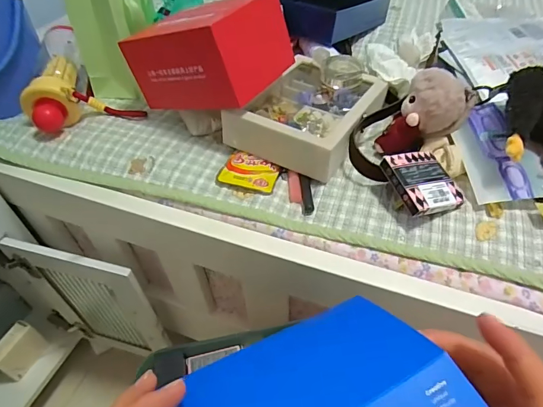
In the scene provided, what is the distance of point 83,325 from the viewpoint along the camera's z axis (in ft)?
2.53

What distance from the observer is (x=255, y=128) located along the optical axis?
1.598 feet

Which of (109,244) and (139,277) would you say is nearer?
(109,244)

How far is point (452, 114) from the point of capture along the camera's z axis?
46.3cm

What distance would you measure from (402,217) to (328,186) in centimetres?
9.3

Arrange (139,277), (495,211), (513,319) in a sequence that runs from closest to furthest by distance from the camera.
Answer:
(513,319), (495,211), (139,277)

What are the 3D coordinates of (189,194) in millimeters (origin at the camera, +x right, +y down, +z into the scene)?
(-98, -10, 480)

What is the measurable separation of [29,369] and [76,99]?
526 millimetres

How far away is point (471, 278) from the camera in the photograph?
398mm

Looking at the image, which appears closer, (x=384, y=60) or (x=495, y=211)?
(x=495, y=211)

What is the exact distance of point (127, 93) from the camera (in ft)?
2.03

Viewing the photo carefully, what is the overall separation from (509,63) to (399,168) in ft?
0.85

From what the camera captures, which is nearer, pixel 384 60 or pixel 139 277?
pixel 384 60

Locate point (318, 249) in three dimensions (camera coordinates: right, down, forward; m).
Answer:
(0.050, 0.050, 0.435)

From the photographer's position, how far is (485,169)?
1.467 ft

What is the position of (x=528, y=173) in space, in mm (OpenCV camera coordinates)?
(280, -33, 437)

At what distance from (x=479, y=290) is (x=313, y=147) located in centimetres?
22.4

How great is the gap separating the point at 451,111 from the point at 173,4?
1.440ft

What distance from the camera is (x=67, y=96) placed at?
21.35 inches

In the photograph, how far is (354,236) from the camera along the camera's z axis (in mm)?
429

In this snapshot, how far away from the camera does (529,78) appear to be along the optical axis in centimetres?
43.7

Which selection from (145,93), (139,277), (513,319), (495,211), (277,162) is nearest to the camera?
(513,319)

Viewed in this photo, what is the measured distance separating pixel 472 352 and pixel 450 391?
3.4 cm
